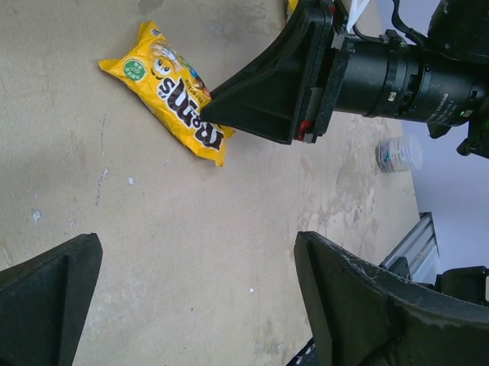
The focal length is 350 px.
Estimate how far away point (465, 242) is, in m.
0.703
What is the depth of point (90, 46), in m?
0.250
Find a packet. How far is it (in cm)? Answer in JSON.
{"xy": [152, 69], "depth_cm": 26.1}
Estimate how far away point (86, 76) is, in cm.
24.5
